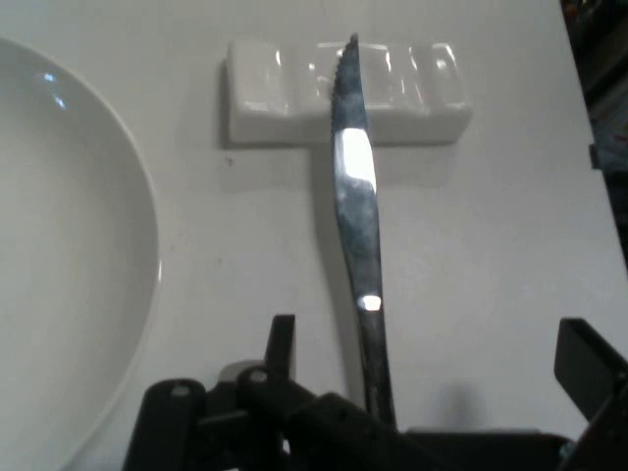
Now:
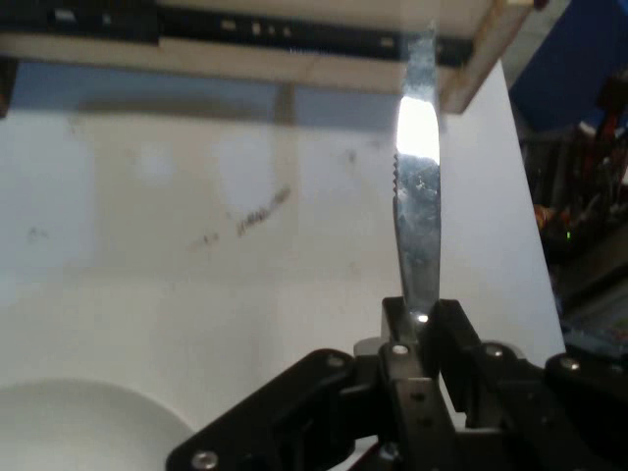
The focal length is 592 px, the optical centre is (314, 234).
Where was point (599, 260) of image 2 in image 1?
[605, 55]
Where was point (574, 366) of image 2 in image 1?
on the gripper
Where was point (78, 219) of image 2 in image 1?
out of view
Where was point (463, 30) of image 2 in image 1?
out of view
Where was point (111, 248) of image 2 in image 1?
out of view
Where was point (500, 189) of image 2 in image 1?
out of view
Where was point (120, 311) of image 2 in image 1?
out of view
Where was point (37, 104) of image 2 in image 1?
out of view
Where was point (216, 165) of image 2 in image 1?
out of view
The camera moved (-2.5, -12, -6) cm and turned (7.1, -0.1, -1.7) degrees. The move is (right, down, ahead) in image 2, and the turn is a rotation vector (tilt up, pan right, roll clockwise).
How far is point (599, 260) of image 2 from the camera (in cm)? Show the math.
Match in image 1: (605, 55)
Lens distortion: small
Corrected for the turn = (605, 55) rotated by (-7.1, 0.1, 1.7) degrees = (602, 141)
Shift in y = 141 - 260 = -119 px
Pixels from centre = 141 - 234 = -93 px
Depth = (focal length * move down - pixels from centre * move ahead) / shift = (592 * (-12) - (-93) * (-6)) / (-119) = (-7104 - 558) / (-119) = -7662 / (-119) = 64.4 cm
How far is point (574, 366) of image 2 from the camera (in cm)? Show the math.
Match in image 1: it moves with the camera, so can't triangulate
Depth by eye: about 13.6 cm
